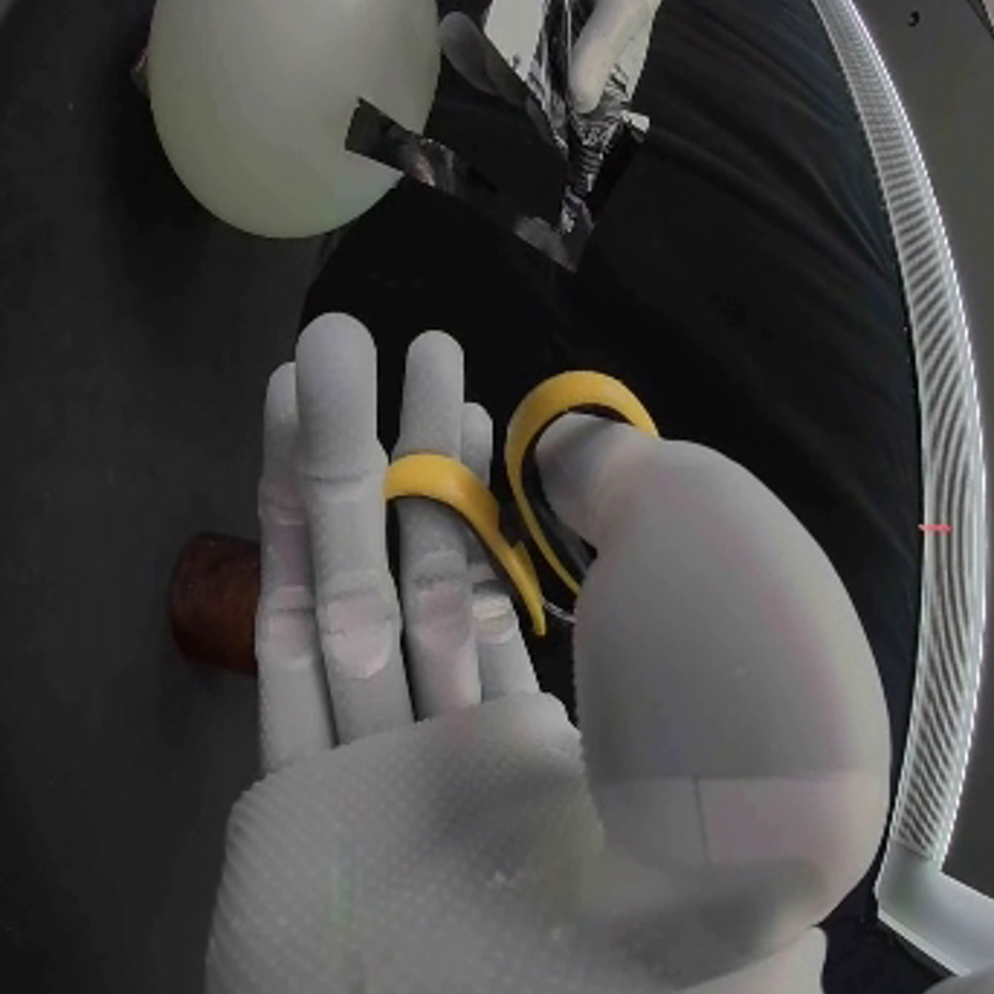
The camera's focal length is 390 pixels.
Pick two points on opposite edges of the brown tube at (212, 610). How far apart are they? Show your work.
Actual size ≈ 7.6 cm
Edges: (209, 665), (218, 535)
Apparent size = √((218 - 209)² + (665 - 535)²) = 130 px
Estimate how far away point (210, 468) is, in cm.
23.5
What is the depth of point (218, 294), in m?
0.21
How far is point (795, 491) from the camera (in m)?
0.92
